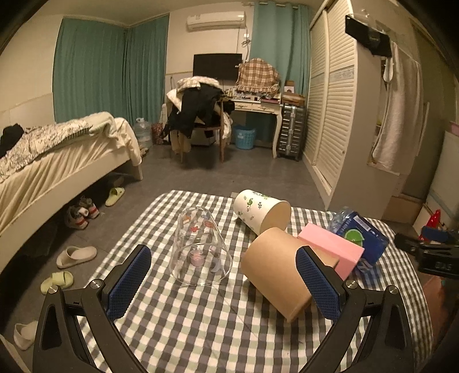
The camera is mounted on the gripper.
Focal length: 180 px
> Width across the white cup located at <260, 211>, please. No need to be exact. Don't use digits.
sixty-two millimetres
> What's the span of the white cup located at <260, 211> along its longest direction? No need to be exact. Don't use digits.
one hundred two millimetres
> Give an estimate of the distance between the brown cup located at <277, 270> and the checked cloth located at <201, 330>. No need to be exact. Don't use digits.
one hundred seven millimetres
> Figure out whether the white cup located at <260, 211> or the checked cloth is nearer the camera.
the checked cloth
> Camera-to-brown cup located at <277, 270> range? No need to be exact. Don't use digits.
one hundred fifty-five millimetres
